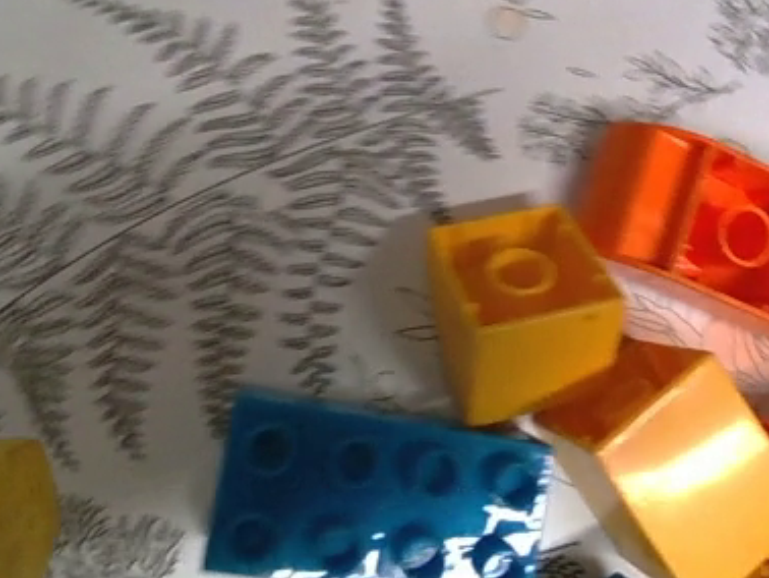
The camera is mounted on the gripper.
To close the gap between the yellow brick at <523, 308> and the red-orange brick at <717, 224> by moving only the red-orange brick at <717, 224>, which way should the arm slide it in the image, right or left?
1) left
2) right
Answer: 1)
If the image gets a direction arrow showing which way the red-orange brick at <717, 224> must move to reach the gripper, does it point left or right?
1) left
2) right
Answer: 1)
If the image were rotated by 180 degrees, would the yellow brick at <523, 308> lie to the right or left of the flat blue brick at <375, 491>?
1) right
2) left
Answer: 2)
If y counts upward from the bottom of the image, does max(y of the flat blue brick at <375, 491>, y of the red-orange brick at <717, 224>) equal the y of the flat blue brick at <375, 491>?
1) no
2) yes
Answer: 1)
If this photo were turned upside down, which would then appear higher in it: the red-orange brick at <717, 224> or the flat blue brick at <375, 491>?
1) the flat blue brick
2) the red-orange brick
Answer: 1)
